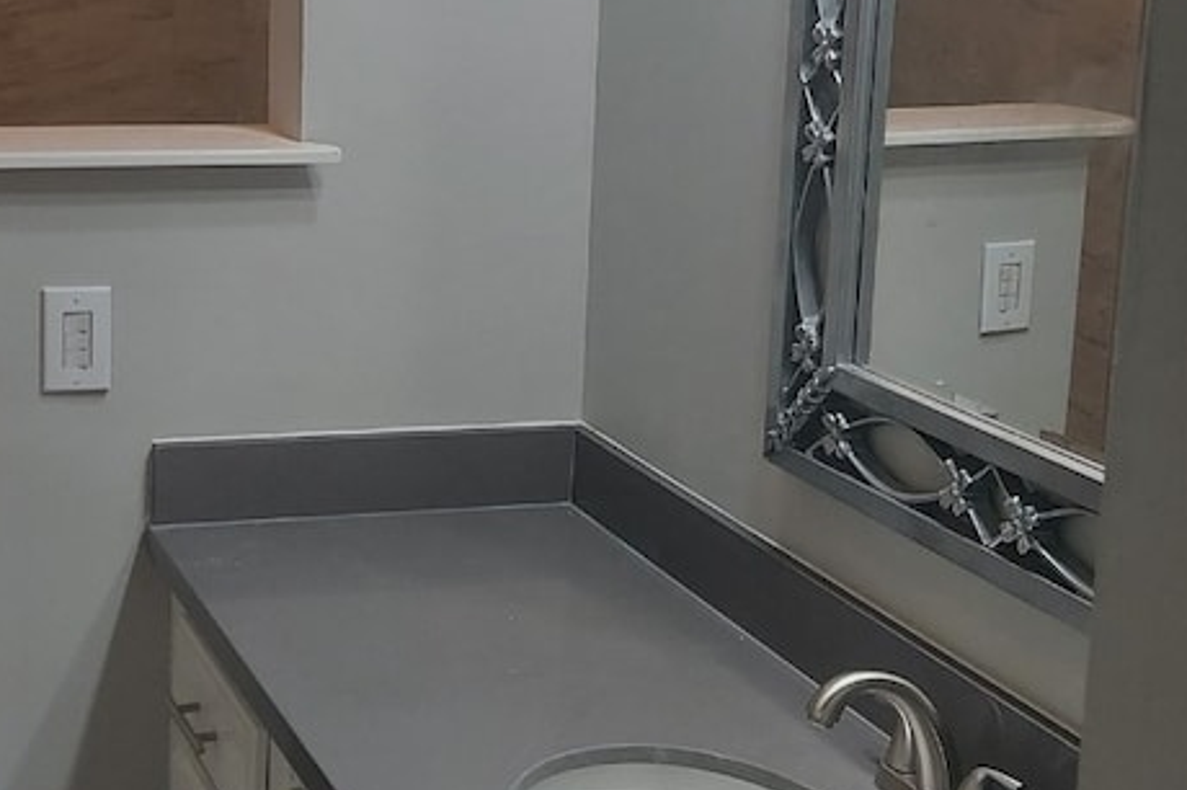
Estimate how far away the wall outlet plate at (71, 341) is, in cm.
245.9
